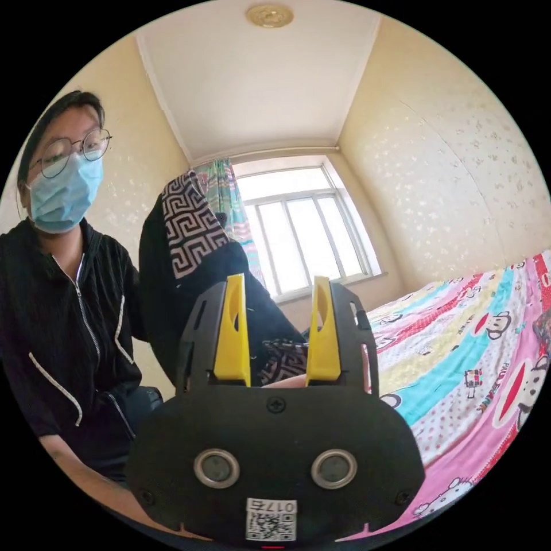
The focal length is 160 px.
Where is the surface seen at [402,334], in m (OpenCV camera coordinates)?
(0.609, 0.257, 0.611)

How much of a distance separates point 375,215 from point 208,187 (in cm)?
234.3

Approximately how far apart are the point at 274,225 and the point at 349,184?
53.28 inches

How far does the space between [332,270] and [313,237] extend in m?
0.513

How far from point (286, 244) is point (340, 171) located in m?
1.556

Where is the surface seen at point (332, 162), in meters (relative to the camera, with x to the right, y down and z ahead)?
(0.916, -1.926, 2.118)

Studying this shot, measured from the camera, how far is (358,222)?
6.666ft

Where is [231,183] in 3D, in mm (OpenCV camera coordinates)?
(-583, -1283, 1846)

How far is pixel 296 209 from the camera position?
86.54 inches

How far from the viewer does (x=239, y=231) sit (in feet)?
5.746

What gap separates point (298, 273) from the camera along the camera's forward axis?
80.27 inches

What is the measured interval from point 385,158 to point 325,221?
1.242 metres

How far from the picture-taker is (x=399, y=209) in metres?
1.546

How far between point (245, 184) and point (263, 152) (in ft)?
1.910

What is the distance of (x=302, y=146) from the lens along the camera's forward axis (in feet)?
6.695

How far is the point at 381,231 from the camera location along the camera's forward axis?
1.924 m

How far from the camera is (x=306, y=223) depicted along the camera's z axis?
2.164 m

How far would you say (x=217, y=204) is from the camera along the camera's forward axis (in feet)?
5.507
